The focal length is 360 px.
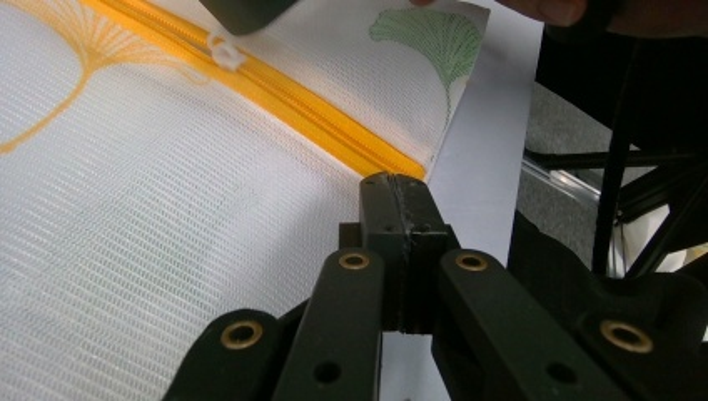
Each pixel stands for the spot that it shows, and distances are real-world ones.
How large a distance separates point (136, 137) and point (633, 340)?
12.1 centimetres

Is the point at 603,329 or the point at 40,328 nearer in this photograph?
the point at 603,329

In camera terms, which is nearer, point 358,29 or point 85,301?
point 85,301

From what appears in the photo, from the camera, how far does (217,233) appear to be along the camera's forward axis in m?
0.097

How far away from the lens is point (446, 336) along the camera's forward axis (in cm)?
7.1

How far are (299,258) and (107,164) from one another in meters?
0.057

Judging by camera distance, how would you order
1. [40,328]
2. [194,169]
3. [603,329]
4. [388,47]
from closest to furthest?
[603,329]
[40,328]
[194,169]
[388,47]

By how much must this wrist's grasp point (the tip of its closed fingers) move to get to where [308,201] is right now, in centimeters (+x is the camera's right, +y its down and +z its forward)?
(-2.4, -0.7, -0.2)

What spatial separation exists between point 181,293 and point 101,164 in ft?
0.138

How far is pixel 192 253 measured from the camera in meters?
0.092

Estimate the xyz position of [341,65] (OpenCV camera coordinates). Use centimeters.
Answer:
(-0.5, -5.0, 13.4)

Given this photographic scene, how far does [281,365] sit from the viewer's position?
5.5 cm

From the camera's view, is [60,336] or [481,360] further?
[60,336]

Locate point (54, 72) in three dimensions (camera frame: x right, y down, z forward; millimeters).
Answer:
(-85, -36, 102)

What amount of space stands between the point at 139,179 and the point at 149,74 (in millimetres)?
38

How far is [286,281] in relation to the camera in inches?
3.82

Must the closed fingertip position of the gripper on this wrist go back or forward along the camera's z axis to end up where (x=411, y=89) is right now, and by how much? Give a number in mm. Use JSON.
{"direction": "forward", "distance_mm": 26}

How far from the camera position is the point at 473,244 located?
12.3 cm

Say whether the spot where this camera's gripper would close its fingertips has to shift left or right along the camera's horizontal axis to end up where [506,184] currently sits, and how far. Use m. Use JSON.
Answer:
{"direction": "right", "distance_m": 0.050}

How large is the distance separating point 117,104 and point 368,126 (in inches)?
3.05

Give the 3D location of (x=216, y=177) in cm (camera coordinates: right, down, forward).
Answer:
(-4.0, -0.7, 10.4)

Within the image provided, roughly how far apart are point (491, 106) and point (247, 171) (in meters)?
0.111

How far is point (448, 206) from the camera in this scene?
0.127m

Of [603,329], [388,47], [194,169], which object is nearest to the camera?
[603,329]

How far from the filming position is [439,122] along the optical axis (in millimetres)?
140

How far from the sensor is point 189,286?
89 mm

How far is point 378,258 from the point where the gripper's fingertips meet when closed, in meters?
0.043
